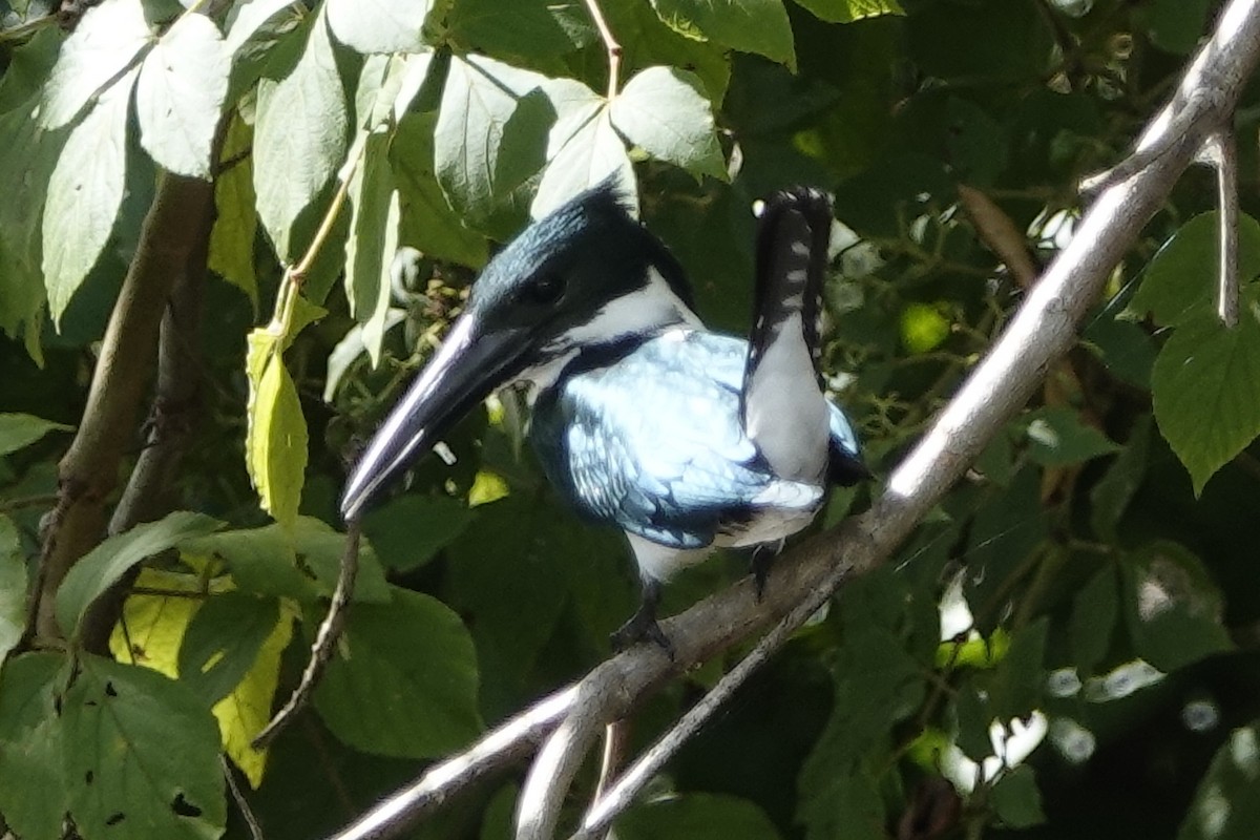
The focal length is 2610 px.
Q: Does the surface at (313,111) or the kingfisher sit farther from the camera?
A: That would be the kingfisher.
Q: Does the surface at (255,603) or the surface at (212,86) sit farther from the camera?
A: That would be the surface at (255,603).
Q: How far away does the surface at (623,410) sit from the point where this was shot? (in centimeters)
A: It's roughly 72.0 cm from the lens.
Q: what's the real distance the surface at (255,603) to the kingfisher located at (644,385)
(in centimeters)
A: My estimate is 13.1 cm.
Q: Please compute the straight-line distance between the surface at (313,111) and the surface at (212,86). (in centimeters)
A: About 2.7 cm.
